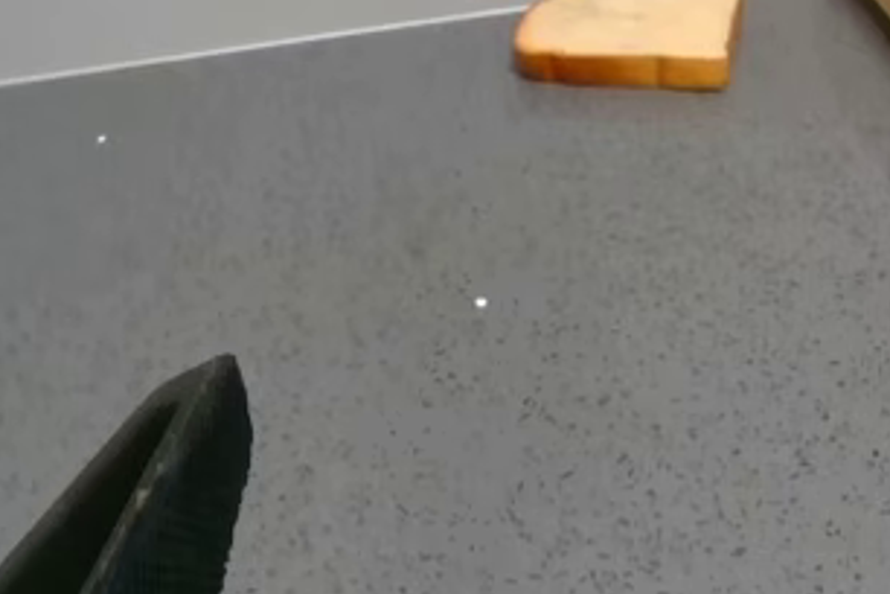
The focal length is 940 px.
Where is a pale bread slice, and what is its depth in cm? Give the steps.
Position in the image: (623, 33)
Opposite edges: (516, 36), (734, 36)
Size in pixels = 734 - 516 = 218 px
Actual size ≈ 13.1 cm
Depth = focal length * actual size / size in pixels = 940 * 13.1 / 218 = 56.5 cm
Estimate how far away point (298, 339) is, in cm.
42.1
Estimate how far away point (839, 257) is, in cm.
42.2
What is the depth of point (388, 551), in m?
0.331
